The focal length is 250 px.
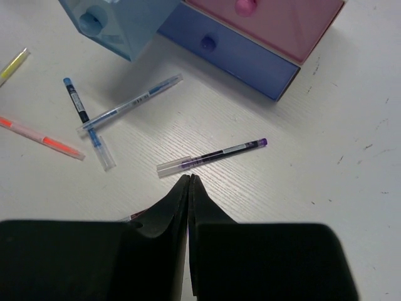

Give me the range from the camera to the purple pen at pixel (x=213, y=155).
301 millimeters
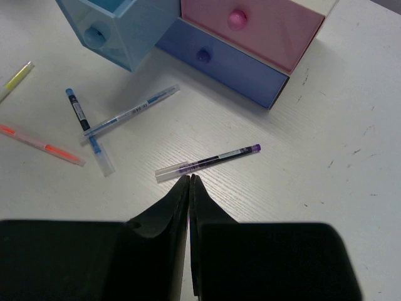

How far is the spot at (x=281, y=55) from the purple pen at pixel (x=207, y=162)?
150 millimeters
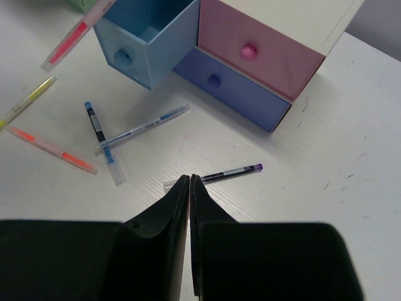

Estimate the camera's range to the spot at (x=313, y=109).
407 millimeters
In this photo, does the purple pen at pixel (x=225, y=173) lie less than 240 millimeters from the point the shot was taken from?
no
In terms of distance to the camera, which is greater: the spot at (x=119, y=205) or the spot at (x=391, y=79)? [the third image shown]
the spot at (x=391, y=79)
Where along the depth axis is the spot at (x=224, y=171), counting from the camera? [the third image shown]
349 millimeters
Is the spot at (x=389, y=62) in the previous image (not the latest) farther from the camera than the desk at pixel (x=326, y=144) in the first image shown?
yes
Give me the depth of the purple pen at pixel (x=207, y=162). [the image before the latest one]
314 millimeters
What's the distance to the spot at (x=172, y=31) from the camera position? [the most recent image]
260 millimeters
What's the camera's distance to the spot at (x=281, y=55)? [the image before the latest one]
259 millimeters
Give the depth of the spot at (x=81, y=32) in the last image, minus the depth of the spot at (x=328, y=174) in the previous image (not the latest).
-111 millimeters
